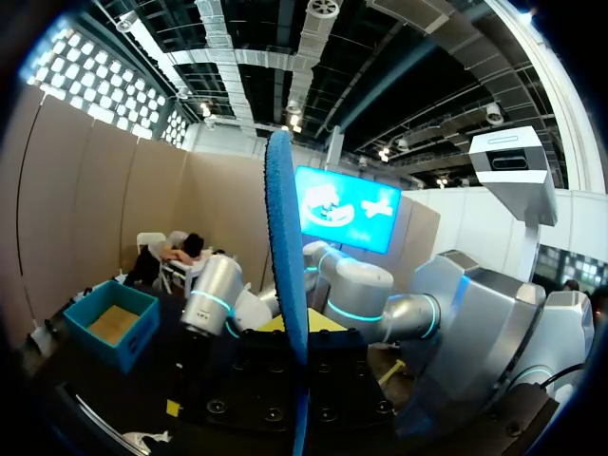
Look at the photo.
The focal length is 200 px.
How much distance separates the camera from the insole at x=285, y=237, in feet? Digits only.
0.2
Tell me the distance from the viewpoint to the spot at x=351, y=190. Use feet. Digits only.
6.0
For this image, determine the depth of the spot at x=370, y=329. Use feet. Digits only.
1.1
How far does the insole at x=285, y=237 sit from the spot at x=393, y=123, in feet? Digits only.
20.0
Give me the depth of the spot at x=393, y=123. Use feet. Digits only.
15.3
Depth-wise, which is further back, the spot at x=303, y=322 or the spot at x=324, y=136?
spot at x=324, y=136
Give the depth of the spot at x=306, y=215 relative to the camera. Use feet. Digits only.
6.3
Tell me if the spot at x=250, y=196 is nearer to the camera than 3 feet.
nope
